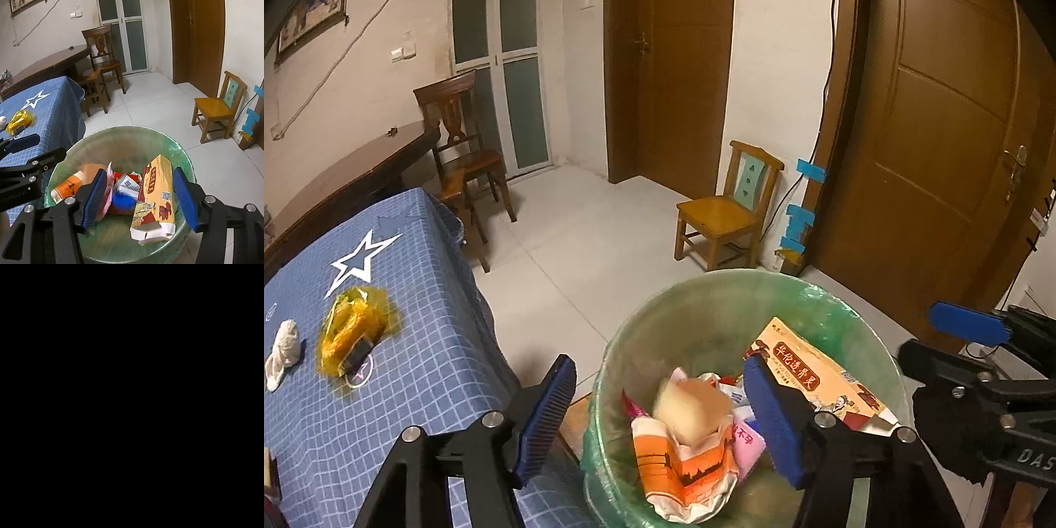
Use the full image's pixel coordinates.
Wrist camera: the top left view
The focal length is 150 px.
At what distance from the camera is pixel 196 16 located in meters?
1.152

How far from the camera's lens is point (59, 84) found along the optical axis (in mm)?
543

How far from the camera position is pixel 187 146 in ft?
3.573

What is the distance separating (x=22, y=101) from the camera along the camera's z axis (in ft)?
1.694

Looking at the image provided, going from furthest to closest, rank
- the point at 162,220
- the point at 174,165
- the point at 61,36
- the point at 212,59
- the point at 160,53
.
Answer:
the point at 160,53, the point at 61,36, the point at 212,59, the point at 174,165, the point at 162,220

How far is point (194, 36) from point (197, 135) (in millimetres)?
1198

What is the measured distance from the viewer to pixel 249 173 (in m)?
0.780

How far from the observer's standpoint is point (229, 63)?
851 mm

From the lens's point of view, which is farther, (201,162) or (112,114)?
(112,114)

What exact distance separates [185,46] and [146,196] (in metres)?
1.935

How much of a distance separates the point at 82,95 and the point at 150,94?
1229 mm

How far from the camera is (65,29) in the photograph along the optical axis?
1.588m

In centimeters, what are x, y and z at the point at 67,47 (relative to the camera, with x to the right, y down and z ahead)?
(-97.9, -126.5, 177.4)

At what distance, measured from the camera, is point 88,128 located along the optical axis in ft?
4.739

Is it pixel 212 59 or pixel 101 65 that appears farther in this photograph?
pixel 101 65

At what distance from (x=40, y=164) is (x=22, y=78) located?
50.24 inches

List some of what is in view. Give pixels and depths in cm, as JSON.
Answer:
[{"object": "long yellow cardboard box", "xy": [155, 198], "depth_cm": 18.8}, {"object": "bin liner", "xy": [177, 150], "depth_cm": 22.4}]

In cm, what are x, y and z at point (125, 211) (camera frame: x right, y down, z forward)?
(-1.3, 14.1, 23.3)
